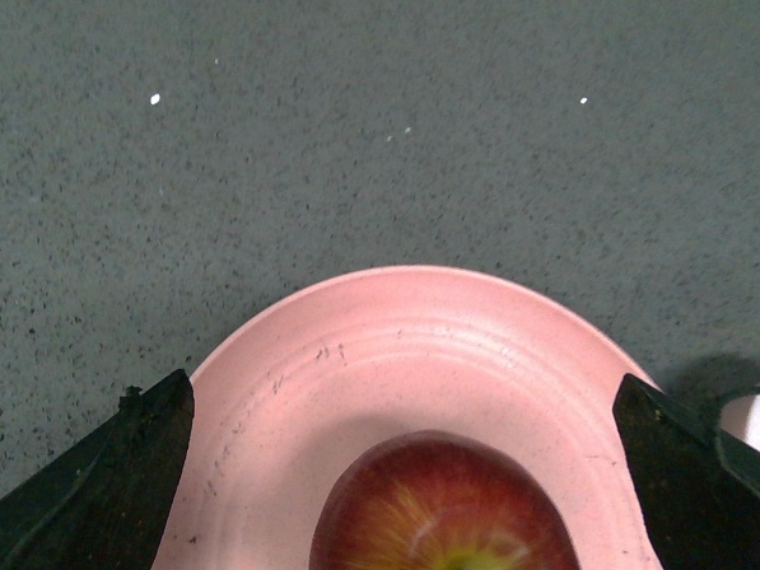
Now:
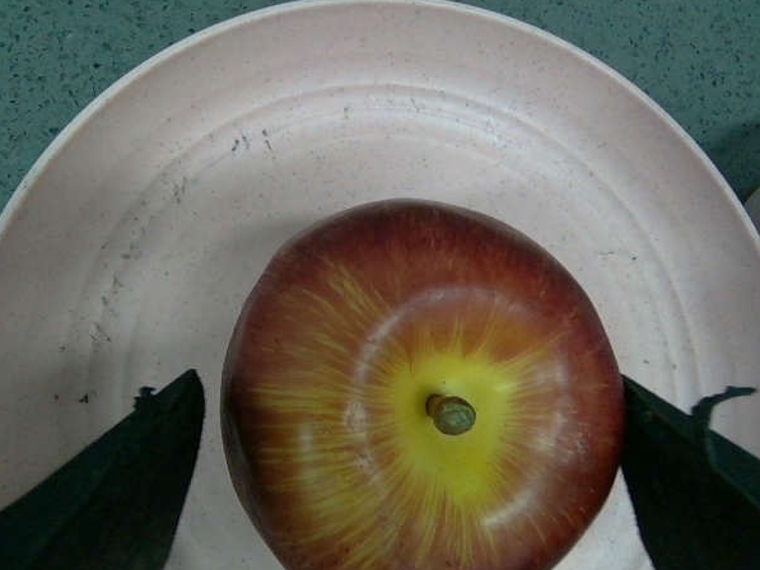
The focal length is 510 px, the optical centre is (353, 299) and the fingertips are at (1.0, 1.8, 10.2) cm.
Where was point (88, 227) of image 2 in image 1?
[214, 409]
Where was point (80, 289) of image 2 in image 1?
[202, 454]
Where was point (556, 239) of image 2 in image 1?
[552, 442]
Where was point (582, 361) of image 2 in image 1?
[553, 561]
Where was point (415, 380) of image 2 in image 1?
[446, 565]
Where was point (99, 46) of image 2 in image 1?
[230, 273]
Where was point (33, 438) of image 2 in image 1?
[157, 569]
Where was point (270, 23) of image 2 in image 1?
[355, 281]
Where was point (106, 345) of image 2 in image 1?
[212, 498]
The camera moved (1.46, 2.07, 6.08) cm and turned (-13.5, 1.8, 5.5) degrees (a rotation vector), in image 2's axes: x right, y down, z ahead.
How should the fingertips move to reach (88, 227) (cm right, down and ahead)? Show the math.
Match in image 1: (214, 409)
Lens distortion: small
Without the rotation = (214, 409) rotated by (13.5, -1.8, -5.5) degrees = (206, 301)
Parallax in x = 206 - 88 = 118 px
Pixels from centre = 206 - 353 = -147 px
Depth = (focal length × move right - pixels from centre × move ahead) / parallax = (510 × 1.46 - (-147) × 6.08) / 118 = (744.6 - (-893.76)) / 118 = 1638.36 / 118 = 13.9 cm
Right of the camera = (x - centre x) × depth / focal length = (88 - 353) × 13.9 / 510 = -7.2 cm
Down from the camera = (y - centre y) × depth / focal length = (227 - 299) × 13.9 / 510 = -2.0 cm
Offset = (right, down, depth) - fingertips = (-7.2, -2.0, 13.9) - (1.0, 1.8, 10.2) = (-8.2, -3.8, 3.7) cm
Would closing now pinch that exact spot? no
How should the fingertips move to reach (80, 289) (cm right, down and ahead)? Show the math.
Match in image 1: (202, 454)
Lens distortion: small
Without the rotation = (202, 454) rotated by (13.5, -1.8, -5.5) degrees = (201, 344)
Parallax in x = 201 - 80 = 121 px
Pixels from centre = 201 - 353 = -152 px
Depth = (focal length × move right - pixels from centre × move ahead) / parallax = (510 × 1.46 - (-152) × 6.08) / 121 = (744.6 - (-924.16)) / 121 = 1668.76 / 121 = 13.8 cm
Right of the camera = (x - centre x) × depth / focal length = (80 - 353) × 13.8 / 510 = -7.4 cm
Down from the camera = (y - centre y) × depth / focal length = (289 - 299) × 13.8 / 510 = -0.3 cm
Offset = (right, down, depth) - fingertips = (-7.4, -0.3, 13.8) - (1.0, 1.8, 10.2) = (-8.4, -2.1, 3.6) cm
Would closing now pinch that exact spot? no
